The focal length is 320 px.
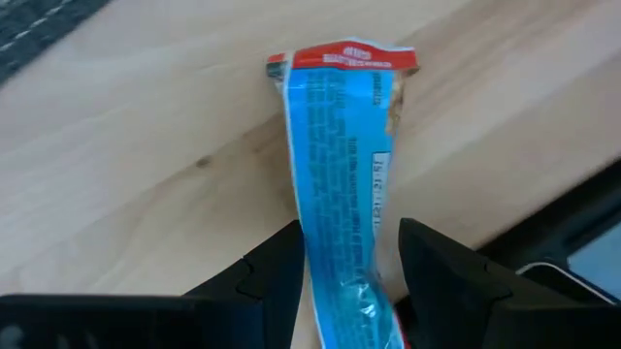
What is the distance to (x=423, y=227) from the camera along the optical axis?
9.4cm

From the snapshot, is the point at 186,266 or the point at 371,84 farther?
the point at 186,266

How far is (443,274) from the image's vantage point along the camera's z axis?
0.070 m

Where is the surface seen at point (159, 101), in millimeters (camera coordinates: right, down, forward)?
(-47, -24, 96)

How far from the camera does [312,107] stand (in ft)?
0.278

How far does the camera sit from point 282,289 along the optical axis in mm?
76

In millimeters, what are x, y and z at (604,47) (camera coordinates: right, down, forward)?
(119, -54, 127)

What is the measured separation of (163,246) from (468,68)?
127mm

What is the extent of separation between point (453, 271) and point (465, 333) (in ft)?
0.040

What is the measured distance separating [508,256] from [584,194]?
0.156 ft

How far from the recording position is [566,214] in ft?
0.462

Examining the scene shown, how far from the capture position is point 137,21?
90 millimetres

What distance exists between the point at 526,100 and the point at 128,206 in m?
0.154

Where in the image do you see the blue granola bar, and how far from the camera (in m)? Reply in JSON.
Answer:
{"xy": [341, 174], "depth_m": 0.088}

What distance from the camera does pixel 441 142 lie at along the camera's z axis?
12.2 centimetres

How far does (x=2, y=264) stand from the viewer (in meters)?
0.098

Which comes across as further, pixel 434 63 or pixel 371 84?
pixel 434 63

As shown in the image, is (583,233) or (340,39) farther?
(583,233)
